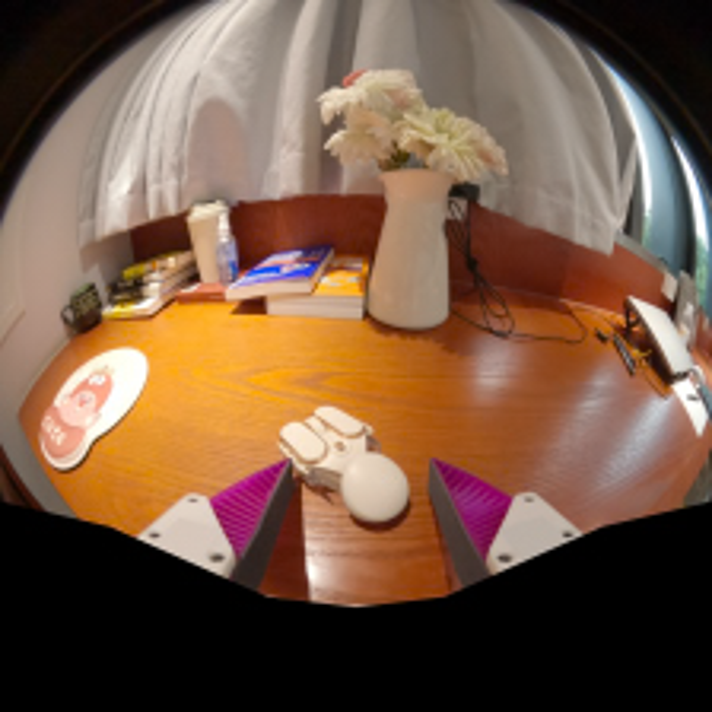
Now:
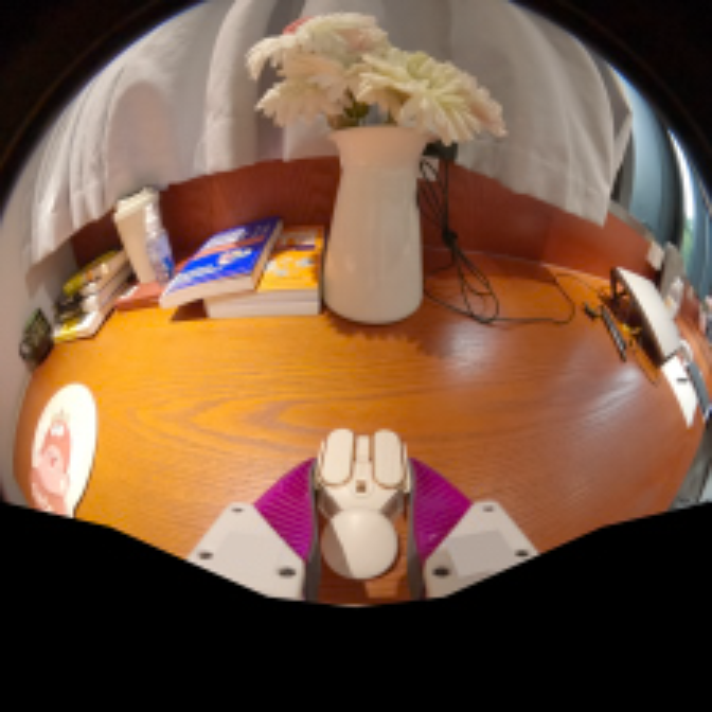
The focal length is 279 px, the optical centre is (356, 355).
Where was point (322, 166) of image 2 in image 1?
[371, 204]
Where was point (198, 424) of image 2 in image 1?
[250, 382]
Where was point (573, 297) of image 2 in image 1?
[587, 324]
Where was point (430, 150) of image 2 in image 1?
[456, 192]
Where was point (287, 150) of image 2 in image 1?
[344, 186]
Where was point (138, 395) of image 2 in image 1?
[194, 360]
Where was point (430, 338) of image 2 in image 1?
[454, 344]
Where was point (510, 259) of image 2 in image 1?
[531, 294]
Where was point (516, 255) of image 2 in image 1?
[537, 292]
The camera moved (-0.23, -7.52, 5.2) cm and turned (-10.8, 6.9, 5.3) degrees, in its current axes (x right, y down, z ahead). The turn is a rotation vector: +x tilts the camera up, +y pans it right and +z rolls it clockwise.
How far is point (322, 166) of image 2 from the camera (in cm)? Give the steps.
Match in image 1: (371, 204)
Lens distortion: too large to triangulate
Estimated depth ≈ 38.3 cm
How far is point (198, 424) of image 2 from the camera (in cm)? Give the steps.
Match in image 1: (250, 382)
Lens distortion: too large to triangulate
Estimated depth ≈ 22.3 cm
